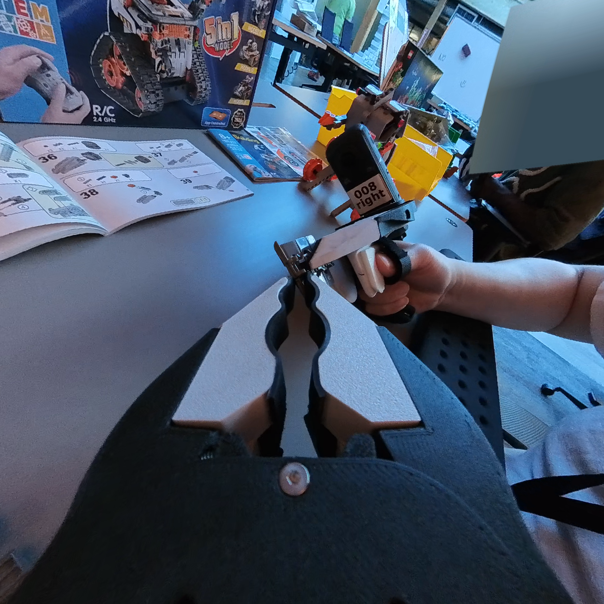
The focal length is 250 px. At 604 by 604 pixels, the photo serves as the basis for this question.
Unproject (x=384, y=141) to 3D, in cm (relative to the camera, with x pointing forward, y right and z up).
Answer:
(32.5, 10.6, 20.5)

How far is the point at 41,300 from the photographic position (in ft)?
0.52

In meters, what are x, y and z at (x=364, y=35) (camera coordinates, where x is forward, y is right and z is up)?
(4.552, 1.127, 4.790)

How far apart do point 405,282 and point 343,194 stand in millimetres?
276

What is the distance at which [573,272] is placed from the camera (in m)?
0.32

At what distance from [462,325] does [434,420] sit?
0.29m

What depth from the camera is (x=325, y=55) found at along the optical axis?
3.68 m

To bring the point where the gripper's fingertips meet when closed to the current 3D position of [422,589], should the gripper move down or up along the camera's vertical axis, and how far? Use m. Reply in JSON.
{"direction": "down", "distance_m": 0.057}

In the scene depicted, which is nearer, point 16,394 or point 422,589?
point 422,589

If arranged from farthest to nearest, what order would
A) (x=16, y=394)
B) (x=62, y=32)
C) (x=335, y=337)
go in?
(x=62, y=32)
(x=16, y=394)
(x=335, y=337)

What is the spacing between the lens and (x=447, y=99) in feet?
10.03

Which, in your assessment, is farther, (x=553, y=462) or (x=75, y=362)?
(x=553, y=462)

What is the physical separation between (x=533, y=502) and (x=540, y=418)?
184.5cm

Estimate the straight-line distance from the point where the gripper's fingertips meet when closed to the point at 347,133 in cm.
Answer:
17.4

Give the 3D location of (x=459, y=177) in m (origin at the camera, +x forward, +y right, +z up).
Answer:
(1.135, 0.705, 0.559)

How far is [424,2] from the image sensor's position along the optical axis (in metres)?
4.85

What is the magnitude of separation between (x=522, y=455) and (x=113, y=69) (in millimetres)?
572

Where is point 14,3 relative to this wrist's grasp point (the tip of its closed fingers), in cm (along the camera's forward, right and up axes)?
(4.2, -22.0, 21.5)

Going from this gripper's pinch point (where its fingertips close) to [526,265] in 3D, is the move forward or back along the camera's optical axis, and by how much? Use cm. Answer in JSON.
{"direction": "forward", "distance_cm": 16.3}

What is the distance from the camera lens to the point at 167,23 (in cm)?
27.0

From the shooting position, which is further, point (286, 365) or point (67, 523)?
point (286, 365)

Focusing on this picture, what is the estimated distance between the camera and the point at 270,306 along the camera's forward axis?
10.7 centimetres

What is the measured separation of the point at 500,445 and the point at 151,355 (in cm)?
28.1

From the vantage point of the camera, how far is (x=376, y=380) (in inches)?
2.94

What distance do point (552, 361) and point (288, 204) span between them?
263.2 cm

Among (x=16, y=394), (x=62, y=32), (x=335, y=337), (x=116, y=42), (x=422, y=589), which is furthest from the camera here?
(x=116, y=42)

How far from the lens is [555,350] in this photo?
212.0 cm
